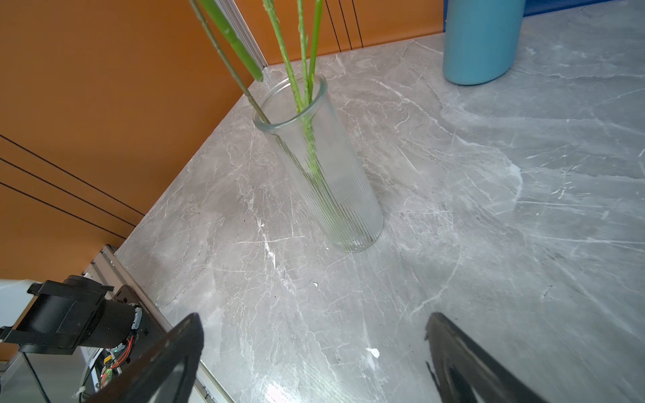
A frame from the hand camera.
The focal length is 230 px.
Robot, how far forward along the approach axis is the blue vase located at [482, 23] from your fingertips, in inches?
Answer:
12.2 inches
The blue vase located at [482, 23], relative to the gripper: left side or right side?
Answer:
right
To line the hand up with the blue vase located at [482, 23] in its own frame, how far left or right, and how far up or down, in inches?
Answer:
right by 9.2 inches / up by 5.7 inches
